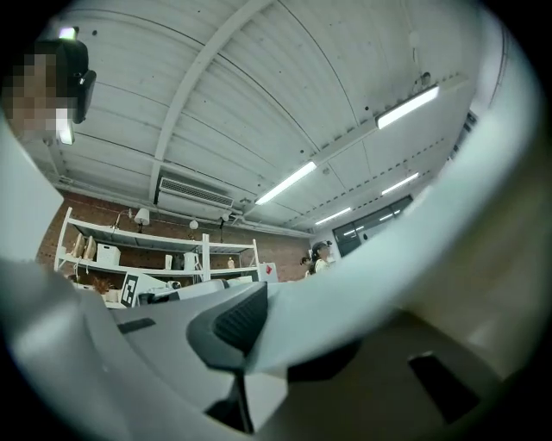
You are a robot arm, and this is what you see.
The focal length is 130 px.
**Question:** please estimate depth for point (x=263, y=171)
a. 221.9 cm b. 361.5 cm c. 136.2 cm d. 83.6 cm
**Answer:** a

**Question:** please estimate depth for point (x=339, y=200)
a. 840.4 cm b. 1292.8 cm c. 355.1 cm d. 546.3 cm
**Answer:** c

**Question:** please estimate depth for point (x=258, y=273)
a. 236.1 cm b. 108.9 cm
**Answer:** a

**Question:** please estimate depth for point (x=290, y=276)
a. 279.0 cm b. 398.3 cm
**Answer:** b

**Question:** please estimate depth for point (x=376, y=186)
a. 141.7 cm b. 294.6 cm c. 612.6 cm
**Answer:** b

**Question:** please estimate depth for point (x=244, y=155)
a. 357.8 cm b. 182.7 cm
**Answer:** b

